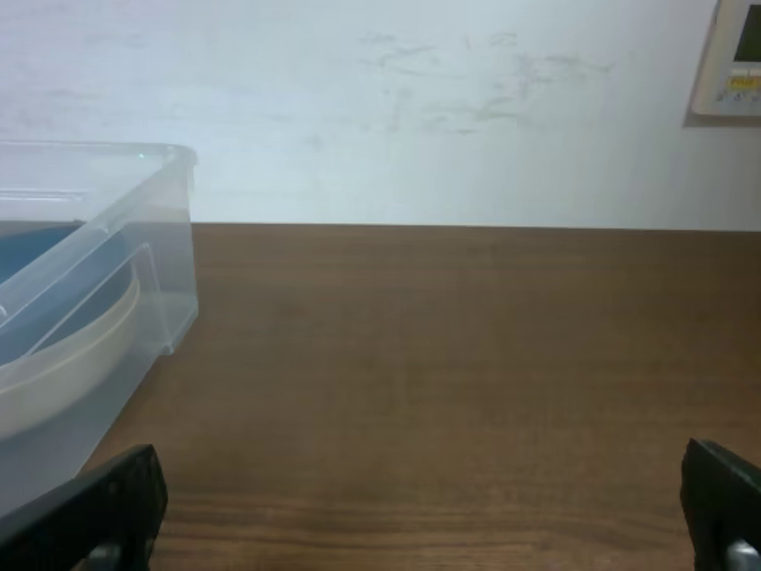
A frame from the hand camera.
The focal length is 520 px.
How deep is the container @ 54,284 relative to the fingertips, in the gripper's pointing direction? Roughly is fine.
approximately 14 cm

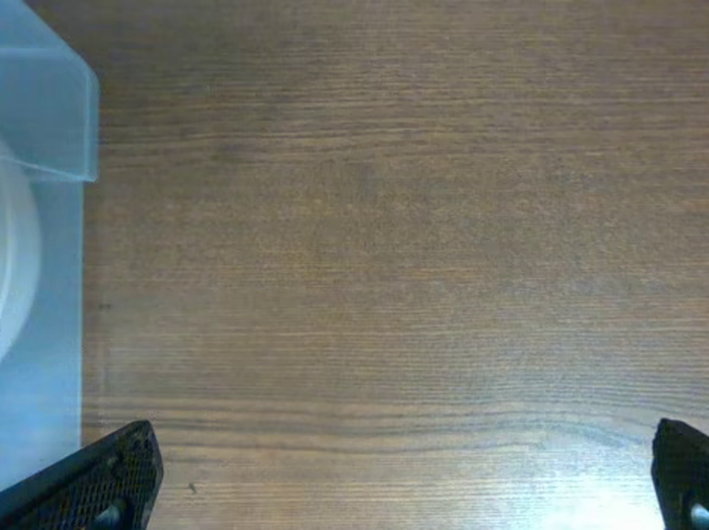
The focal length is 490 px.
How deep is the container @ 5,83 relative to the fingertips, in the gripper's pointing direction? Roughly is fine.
approximately 15 cm

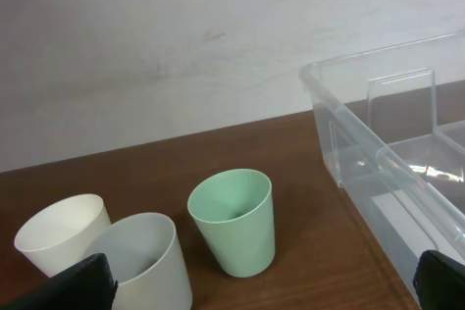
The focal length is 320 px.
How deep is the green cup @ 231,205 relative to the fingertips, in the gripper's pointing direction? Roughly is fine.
approximately 21 cm

